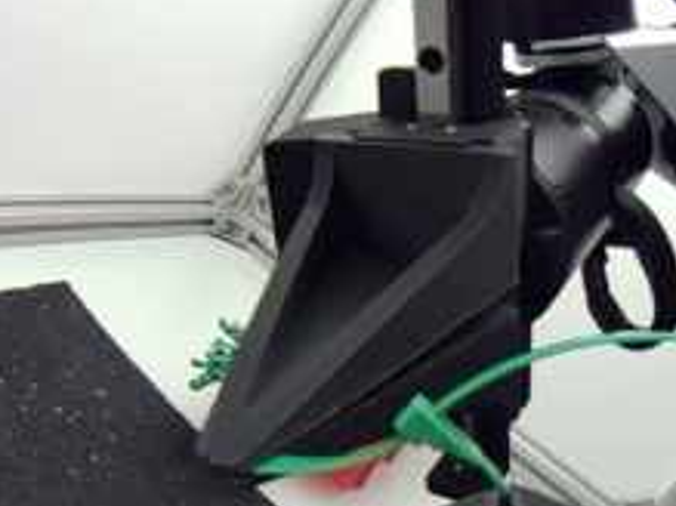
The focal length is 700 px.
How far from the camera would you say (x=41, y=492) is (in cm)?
42.6

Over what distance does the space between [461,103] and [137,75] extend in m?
0.669

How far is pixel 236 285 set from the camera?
0.878 m

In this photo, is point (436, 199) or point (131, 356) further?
point (131, 356)

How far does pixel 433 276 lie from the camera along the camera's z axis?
13.0cm

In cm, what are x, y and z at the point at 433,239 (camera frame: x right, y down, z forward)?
(2.0, -0.3, 14.9)

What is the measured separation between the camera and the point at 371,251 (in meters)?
0.156

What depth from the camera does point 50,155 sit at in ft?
2.359

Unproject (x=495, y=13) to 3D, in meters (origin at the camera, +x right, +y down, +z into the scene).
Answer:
(0.034, -0.056, 0.152)

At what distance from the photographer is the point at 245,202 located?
3.224 feet

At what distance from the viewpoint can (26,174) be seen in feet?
2.315

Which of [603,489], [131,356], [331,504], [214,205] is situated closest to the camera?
[331,504]

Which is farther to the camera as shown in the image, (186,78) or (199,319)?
(186,78)

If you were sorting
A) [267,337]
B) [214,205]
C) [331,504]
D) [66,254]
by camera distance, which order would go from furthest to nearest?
[214,205] > [66,254] > [331,504] > [267,337]

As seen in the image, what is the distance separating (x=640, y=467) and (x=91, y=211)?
71.4 cm

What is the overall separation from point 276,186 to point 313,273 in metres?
0.080

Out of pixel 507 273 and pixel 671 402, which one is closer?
pixel 507 273

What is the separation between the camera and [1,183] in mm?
681

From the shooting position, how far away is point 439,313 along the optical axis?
0.132m

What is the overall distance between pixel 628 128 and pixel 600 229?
0.042m

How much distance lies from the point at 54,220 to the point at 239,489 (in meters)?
0.366

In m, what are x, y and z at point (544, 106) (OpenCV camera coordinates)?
(0.058, -0.043, 0.192)

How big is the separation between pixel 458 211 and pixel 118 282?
2.132 ft
